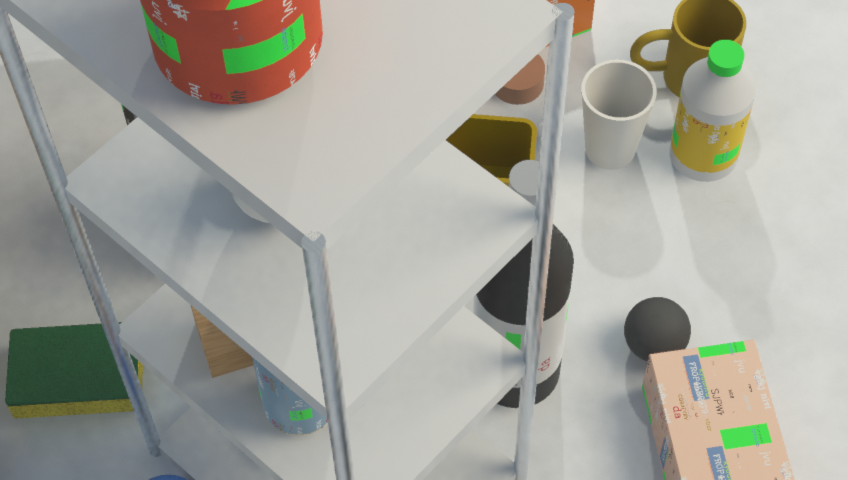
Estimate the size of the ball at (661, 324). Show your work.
Actual span: about 5.4 cm
Edge pixels: (625, 337), (687, 316)
Apparent span = sqrt((687 - 625)^2 + (337 - 316)^2) = 65 px
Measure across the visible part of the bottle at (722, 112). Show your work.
Actual span: about 6.2 cm
Edge pixels: (679, 102), (748, 119)
Apparent span = sqrt((748 - 679)^2 + (119 - 102)^2) = 71 px
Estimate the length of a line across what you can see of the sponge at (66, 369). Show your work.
Actual span: about 7.6 cm
Edge pixels: (64, 326), (70, 414)
Apparent span = sqrt((70 - 64)^2 + (414 - 326)^2) = 88 px
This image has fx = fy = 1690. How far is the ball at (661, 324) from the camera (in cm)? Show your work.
Depth = focal length * actual span / apparent span = 1690 * 5.4 / 65 = 140.4 cm
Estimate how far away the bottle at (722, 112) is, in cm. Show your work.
Depth = focal length * actual span / apparent span = 1690 * 6.2 / 71 = 147.6 cm
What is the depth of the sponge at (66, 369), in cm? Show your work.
Depth = focal length * actual span / apparent span = 1690 * 7.6 / 88 = 146.0 cm
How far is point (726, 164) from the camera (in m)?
1.529
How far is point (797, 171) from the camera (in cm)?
155.1
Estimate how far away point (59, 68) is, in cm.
162.2
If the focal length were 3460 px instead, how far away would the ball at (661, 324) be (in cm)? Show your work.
Depth = focal length * actual span / apparent span = 3460 * 5.4 / 65 = 287.4 cm
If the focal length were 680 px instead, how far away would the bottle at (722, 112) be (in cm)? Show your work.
Depth = focal length * actual span / apparent span = 680 * 6.2 / 71 = 59.4 cm
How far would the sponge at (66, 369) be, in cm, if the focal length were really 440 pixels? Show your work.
Depth = focal length * actual span / apparent span = 440 * 7.6 / 88 = 38.0 cm
